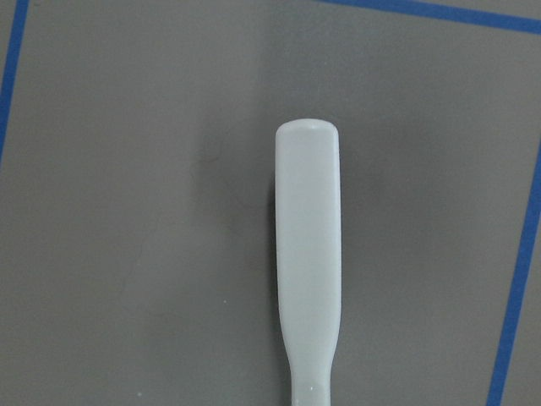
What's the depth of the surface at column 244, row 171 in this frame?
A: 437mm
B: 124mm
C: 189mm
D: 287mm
D
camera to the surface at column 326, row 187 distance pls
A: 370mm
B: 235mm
B
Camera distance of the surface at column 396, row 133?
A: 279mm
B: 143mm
A
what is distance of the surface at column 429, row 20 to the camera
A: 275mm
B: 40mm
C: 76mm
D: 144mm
A
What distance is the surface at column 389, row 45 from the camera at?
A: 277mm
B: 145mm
A
